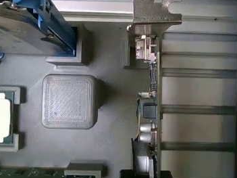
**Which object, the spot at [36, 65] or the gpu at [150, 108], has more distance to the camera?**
The spot at [36, 65].

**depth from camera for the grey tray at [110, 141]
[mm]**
About 280 millimeters.

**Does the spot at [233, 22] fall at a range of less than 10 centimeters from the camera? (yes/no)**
No.

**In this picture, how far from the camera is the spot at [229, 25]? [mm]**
About 283 millimeters.

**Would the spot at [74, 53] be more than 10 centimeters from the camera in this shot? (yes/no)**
Yes.

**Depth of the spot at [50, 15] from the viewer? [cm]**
About 16.1 centimeters.

